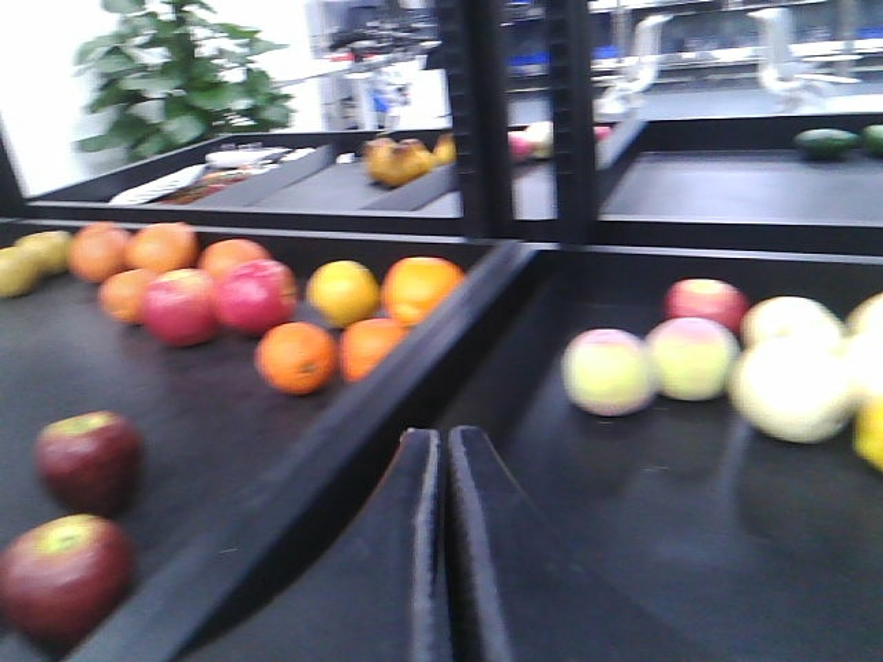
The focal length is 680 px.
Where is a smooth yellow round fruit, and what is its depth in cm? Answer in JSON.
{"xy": [341, 288], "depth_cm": 82.4}
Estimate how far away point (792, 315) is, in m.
0.63
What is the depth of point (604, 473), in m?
0.56
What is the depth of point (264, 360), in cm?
70.4
